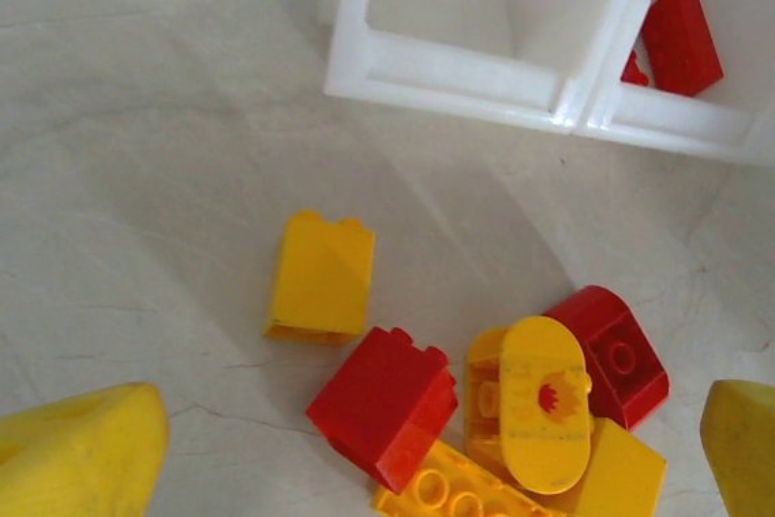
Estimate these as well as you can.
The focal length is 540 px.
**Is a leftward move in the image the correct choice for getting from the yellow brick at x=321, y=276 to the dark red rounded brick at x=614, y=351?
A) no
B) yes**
A) no

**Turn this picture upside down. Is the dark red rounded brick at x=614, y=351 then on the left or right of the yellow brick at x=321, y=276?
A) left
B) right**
A) left

